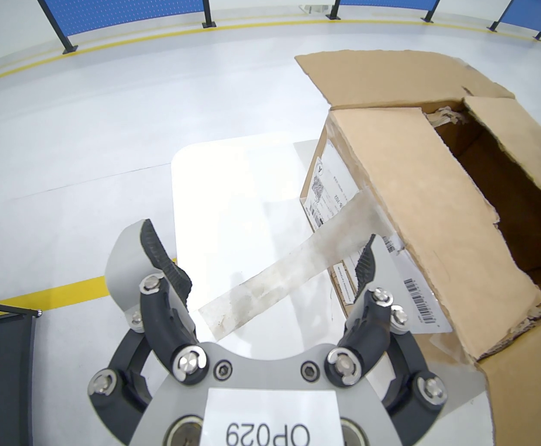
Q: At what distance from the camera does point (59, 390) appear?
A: About 676 mm from the camera.
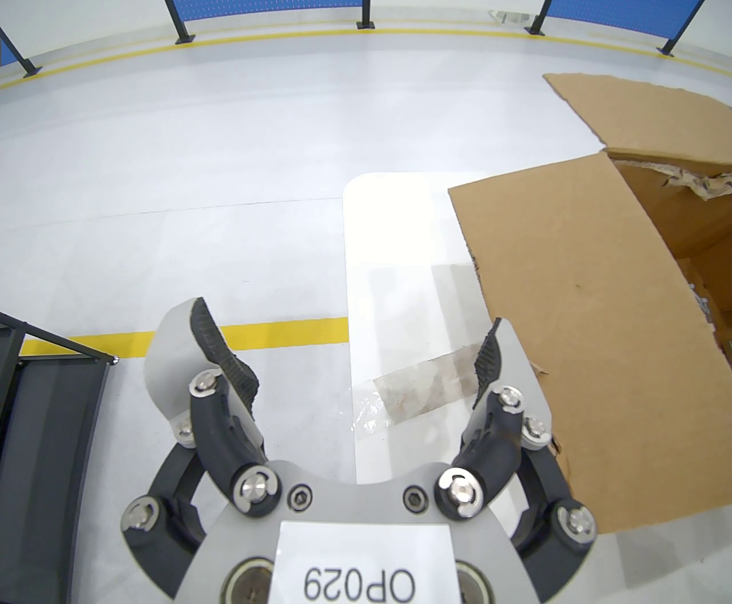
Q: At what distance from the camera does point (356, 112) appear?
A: About 1512 mm from the camera.
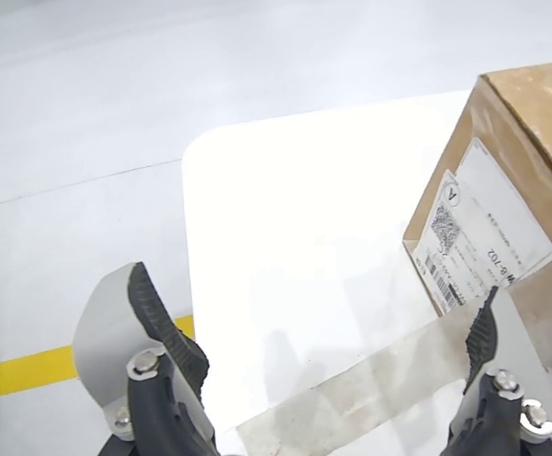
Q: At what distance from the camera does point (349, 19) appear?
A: About 1603 mm from the camera.
